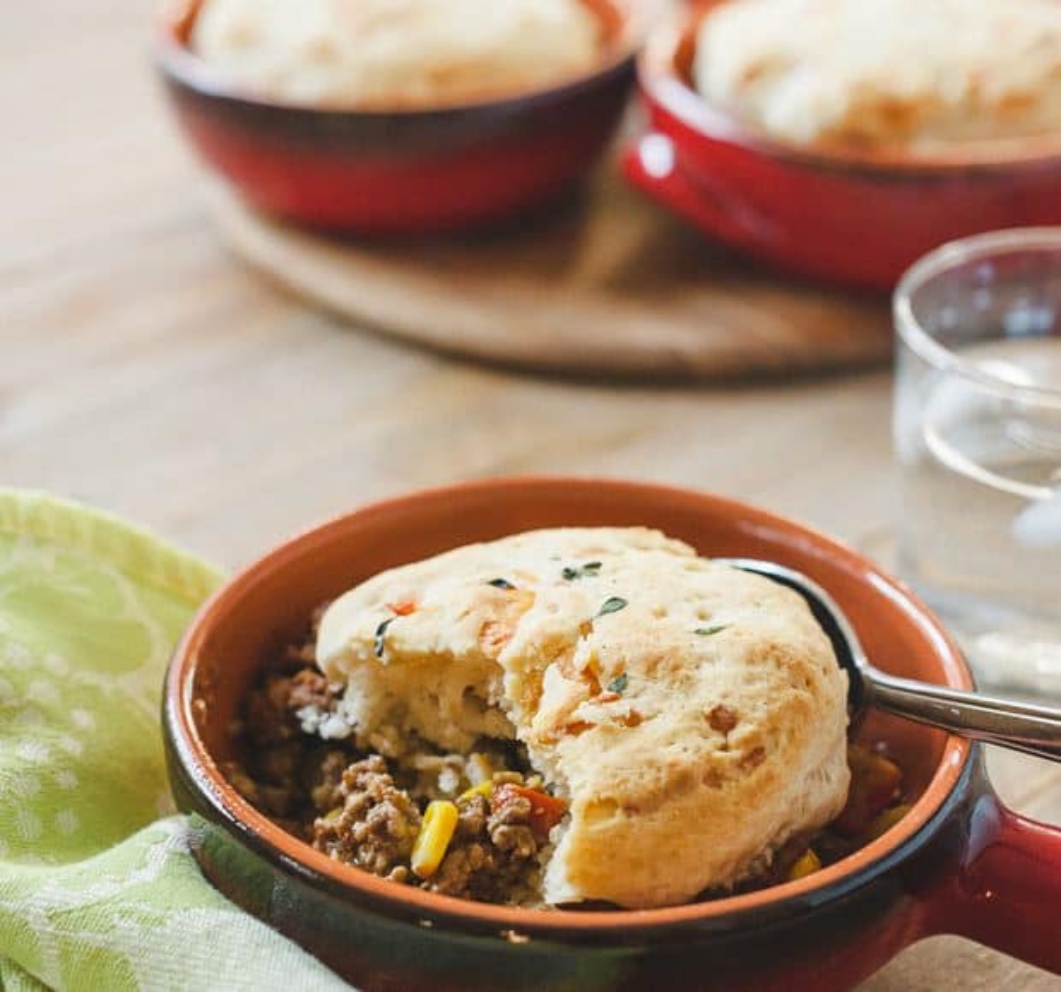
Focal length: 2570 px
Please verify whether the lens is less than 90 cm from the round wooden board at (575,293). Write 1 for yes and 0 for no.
1
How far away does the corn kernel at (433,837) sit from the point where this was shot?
38.9 cm from the camera.
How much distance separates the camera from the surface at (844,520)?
I'd say 56.6 cm.
